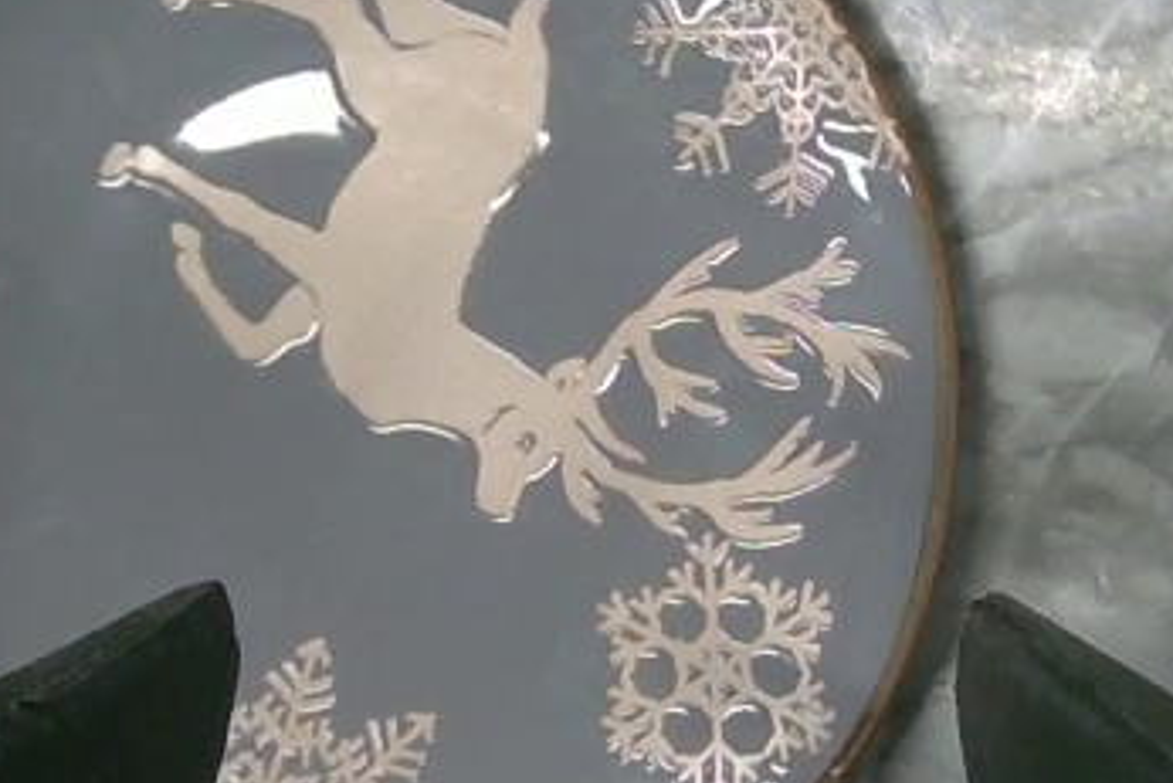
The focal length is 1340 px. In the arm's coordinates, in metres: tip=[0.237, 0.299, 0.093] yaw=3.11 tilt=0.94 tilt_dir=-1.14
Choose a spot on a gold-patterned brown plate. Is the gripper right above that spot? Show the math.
Gold-patterned brown plate: at (398, 211)
Where the gripper would land: (849, 549)
Offset right in the image ≈ -0.075 m
Offset up in the image ≈ 0.056 m
Image right, in the arm's axes = (cos(yaw), sin(yaw)) = (cos(3.11), sin(3.11)) = (-1.000, 0.032)
Image up, in the arm's axes = (-sin(yaw), cos(yaw)) = (-0.032, -1.000)
Move = offset right × image right + offset up × image up = -0.075 × (-1.000, 0.032) + 0.056 × (-0.032, -1.000) = (0.073, -0.058) m
Goal = tip + move = (0.237, 0.299) + (0.073, -0.058) = (0.310, 0.241) m
Length of the move = √(0.073² + (-0.058)²) = 0.093 m
Lined up (within 0.02 m)? 0.093 ≥ 0.02, so no
